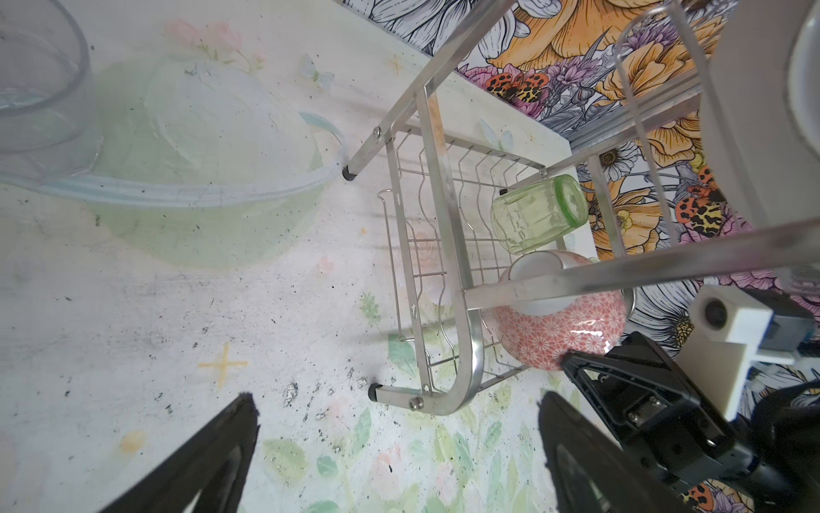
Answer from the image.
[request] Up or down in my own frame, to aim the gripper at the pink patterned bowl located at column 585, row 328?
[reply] down
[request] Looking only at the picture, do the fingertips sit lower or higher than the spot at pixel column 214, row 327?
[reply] lower
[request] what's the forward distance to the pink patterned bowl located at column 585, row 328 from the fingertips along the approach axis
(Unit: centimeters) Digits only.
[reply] 11.8
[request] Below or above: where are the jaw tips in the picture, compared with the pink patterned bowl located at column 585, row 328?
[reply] below
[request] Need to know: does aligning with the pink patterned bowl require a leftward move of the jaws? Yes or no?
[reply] no
